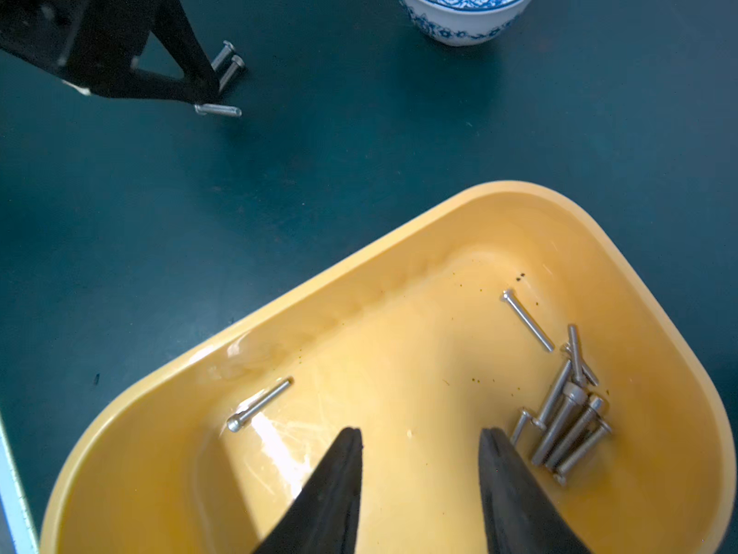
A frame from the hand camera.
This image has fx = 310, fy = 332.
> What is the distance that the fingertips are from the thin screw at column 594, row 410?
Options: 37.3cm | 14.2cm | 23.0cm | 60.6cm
14.2cm
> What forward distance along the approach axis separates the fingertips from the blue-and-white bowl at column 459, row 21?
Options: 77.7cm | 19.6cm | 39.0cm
19.6cm
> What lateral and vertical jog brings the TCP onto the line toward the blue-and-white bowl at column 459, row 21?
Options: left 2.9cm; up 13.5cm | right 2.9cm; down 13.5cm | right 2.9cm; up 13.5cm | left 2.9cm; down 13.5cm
right 2.9cm; up 13.5cm
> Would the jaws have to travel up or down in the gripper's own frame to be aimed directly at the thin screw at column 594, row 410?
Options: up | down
down
